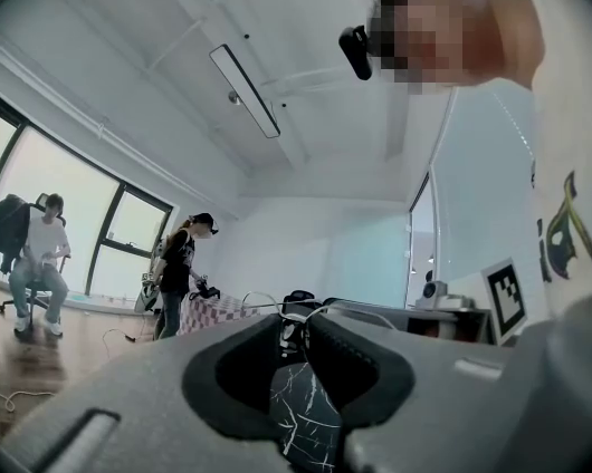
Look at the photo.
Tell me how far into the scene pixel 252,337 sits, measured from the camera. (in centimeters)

7.8

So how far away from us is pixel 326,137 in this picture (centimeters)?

259.7

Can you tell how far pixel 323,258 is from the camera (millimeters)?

2636

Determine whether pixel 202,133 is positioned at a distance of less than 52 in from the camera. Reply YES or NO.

NO

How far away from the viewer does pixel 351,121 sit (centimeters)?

214.6

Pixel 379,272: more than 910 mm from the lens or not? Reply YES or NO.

YES

